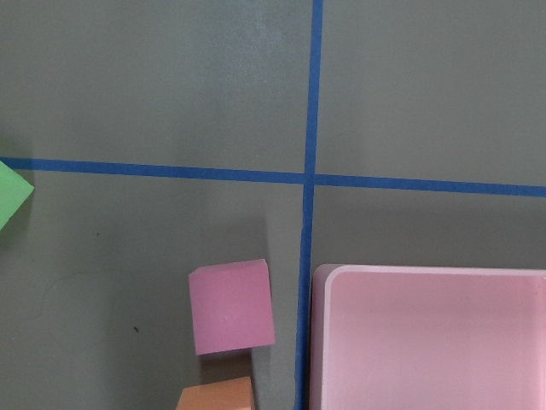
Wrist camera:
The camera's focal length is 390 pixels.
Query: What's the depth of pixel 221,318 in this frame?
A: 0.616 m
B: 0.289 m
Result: B: 0.289 m
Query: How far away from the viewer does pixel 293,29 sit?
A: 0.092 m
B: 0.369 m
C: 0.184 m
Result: B: 0.369 m
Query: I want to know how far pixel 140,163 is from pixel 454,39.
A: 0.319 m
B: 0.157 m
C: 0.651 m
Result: A: 0.319 m
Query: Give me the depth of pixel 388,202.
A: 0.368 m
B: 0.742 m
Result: A: 0.368 m
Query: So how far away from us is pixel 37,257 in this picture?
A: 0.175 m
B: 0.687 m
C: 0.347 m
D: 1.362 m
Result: C: 0.347 m
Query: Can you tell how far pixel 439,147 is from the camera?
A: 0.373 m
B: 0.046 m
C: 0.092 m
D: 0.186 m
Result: A: 0.373 m
